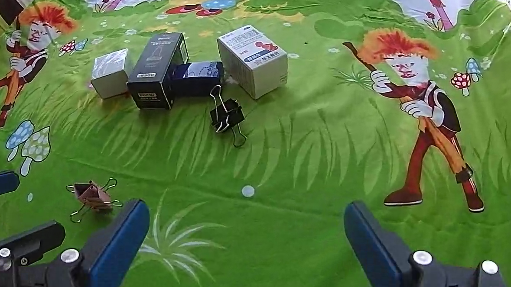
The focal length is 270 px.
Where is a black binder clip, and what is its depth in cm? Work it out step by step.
Pixel: (227, 116)
Endpoints: (211, 119), (242, 113)
Apparent span = √((242 - 211)² + (119 - 113)²) = 32 px
Real span ≈ 2.9 cm
Distance = focal length × real span / apparent span = 270 × 2.9 / 32 = 24.5 cm
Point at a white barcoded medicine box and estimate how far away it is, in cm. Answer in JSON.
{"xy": [251, 57], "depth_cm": 23.8}
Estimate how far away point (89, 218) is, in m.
0.194
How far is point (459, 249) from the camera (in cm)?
15.4
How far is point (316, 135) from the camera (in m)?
0.234
